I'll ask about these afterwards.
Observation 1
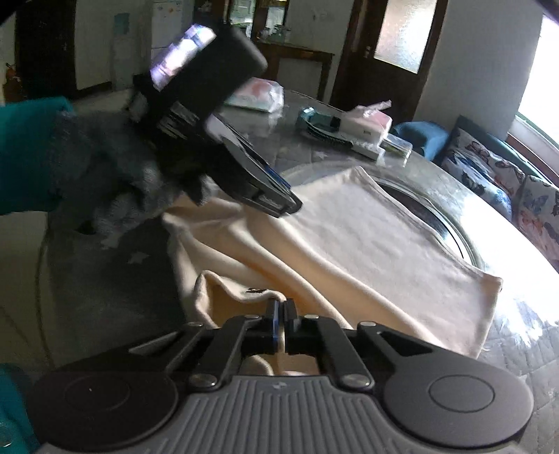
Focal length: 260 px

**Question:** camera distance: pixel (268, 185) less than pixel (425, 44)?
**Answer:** Yes

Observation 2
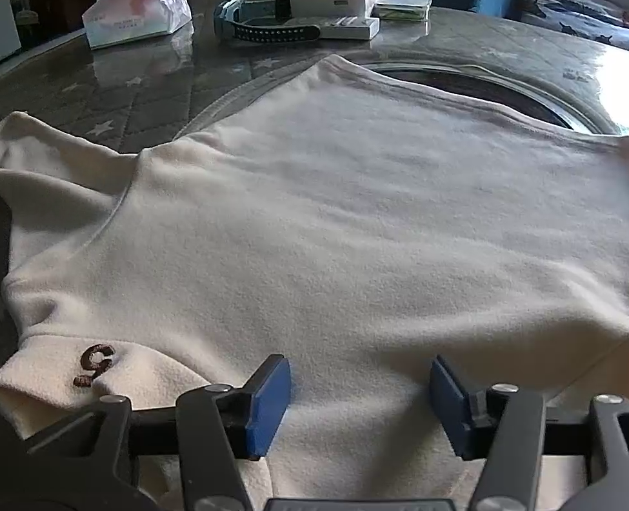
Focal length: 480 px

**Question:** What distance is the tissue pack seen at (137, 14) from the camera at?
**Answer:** 52.2cm

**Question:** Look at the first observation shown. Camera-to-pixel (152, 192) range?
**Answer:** 17.0cm

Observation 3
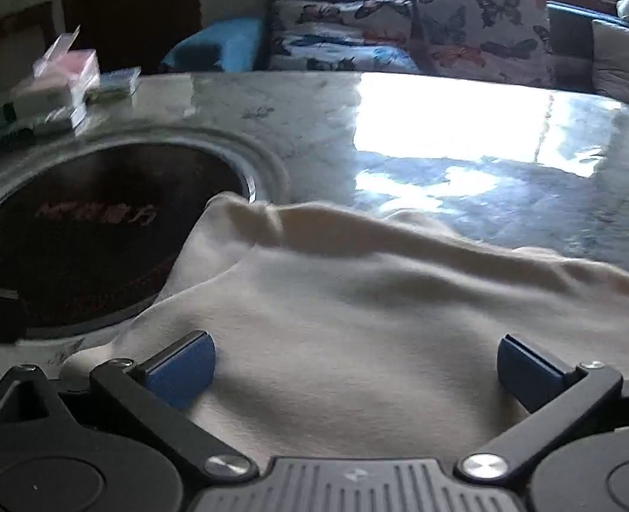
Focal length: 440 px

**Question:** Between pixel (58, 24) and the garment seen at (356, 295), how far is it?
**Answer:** 269.5cm

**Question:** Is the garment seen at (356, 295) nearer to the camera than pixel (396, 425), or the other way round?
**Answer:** Pixel (396, 425)

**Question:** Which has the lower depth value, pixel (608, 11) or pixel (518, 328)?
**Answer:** Pixel (518, 328)

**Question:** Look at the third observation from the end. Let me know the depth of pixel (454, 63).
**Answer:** 130.4cm

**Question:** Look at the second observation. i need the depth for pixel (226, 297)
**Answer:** 20.3cm

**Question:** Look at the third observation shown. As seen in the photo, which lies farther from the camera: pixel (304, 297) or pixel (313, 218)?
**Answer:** Pixel (313, 218)

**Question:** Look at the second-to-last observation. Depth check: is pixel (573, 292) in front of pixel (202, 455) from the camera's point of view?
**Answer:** No

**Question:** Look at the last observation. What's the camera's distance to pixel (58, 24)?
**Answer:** 197.4cm

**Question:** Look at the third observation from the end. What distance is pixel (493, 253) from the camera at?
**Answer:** 31.7cm

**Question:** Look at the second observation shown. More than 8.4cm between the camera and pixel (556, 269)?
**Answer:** Yes

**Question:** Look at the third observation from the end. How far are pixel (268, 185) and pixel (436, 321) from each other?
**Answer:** 20.3cm

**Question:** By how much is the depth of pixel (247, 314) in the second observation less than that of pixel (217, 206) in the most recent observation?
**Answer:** 3.4cm

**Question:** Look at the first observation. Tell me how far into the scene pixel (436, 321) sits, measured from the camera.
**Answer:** 21.3cm

